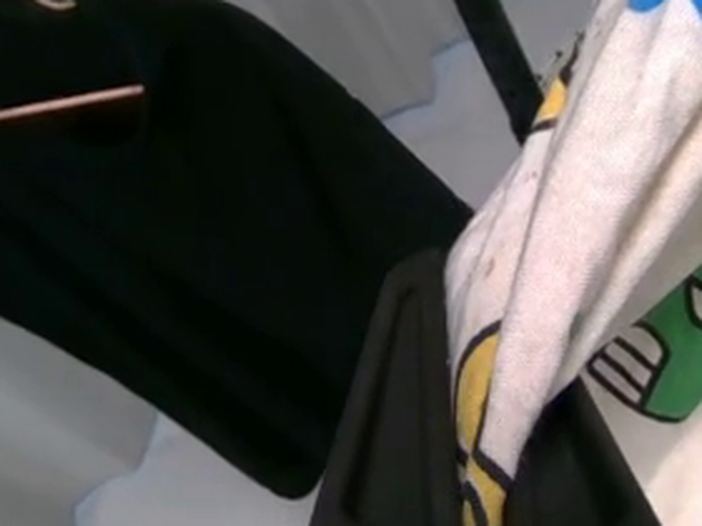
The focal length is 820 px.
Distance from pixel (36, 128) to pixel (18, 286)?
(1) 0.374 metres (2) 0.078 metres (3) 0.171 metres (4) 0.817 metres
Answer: (3)
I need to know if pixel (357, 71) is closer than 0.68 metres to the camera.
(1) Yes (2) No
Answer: (2)
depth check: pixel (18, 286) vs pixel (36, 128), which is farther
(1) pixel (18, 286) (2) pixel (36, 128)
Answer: (1)
